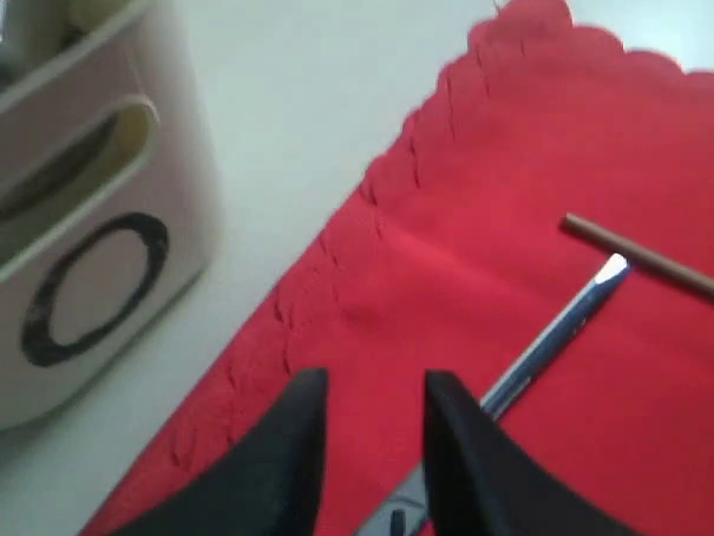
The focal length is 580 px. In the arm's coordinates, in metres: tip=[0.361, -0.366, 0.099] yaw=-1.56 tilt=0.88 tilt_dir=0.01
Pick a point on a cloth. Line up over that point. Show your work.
Cloth: at (444, 265)
Spot straight below the gripper: (378, 494)
Error right in the image ~ 0.031 m
Error up in the image ~ 0.099 m
Image right, in the arm's axes = (cos(yaw), sin(yaw)) = (cos(-1.56), sin(-1.56)) = (0.011, -1.000)
Image up, in the arm's axes = (-sin(yaw), cos(yaw)) = (1.000, 0.011)
Move = error right * image right + error up * image up = 0.031 * (0.011, -1.000) + 0.099 * (1.000, 0.011) = (0.099, -0.030) m
Target = tip + move = (0.361, -0.366) + (0.099, -0.030) = (0.460, -0.396) m
Length of the move = sqrt(0.099**2 + (-0.030)**2) = 0.103 m
Lined up before moving (within 0.02 m)? 0.103 >= 0.02, so no
